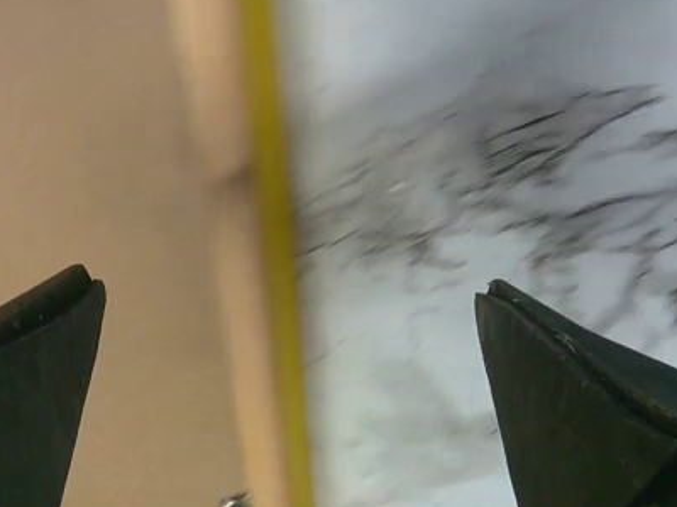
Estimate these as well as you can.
(1) So is the spot at (408,41) further from the camera than 30 cm, would you say?
Solution: no
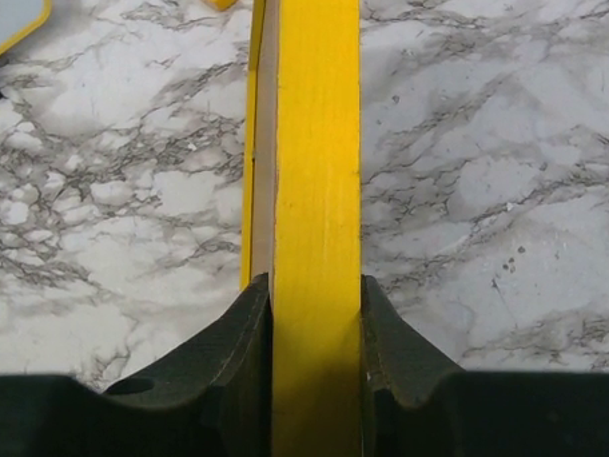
(2) So is the spot at (154,269) further from the camera than 110 cm, would you say?
Solution: no
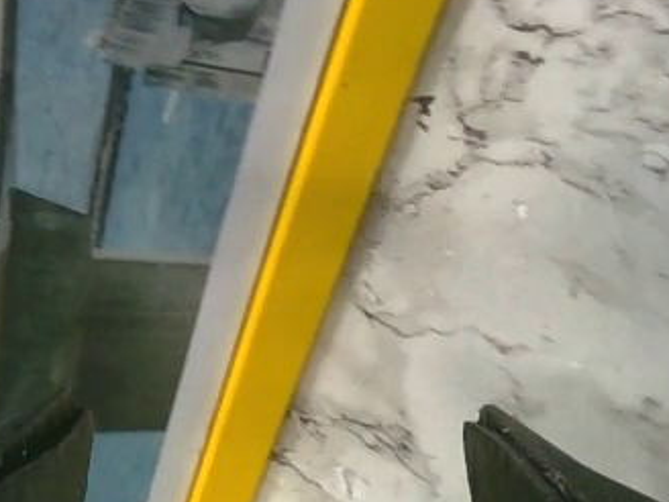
(3) So is the spot at (453,168) further from the camera than 30 cm, would you say?
Solution: no
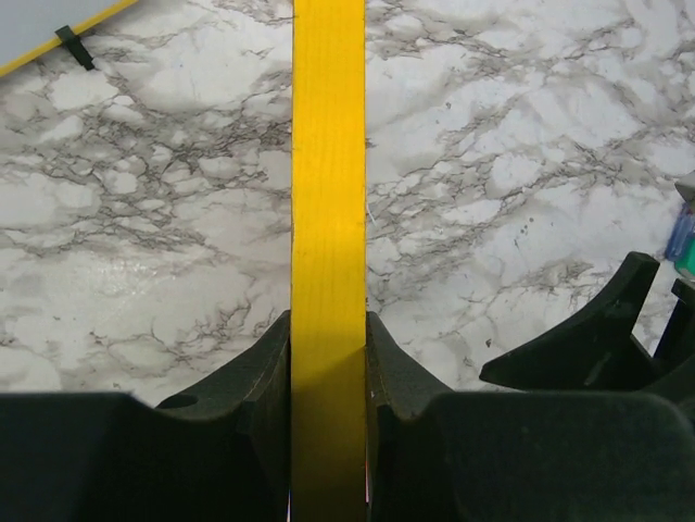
(4) So is the spot at (517,39) further from the camera than 87 cm, would you say?
Solution: no
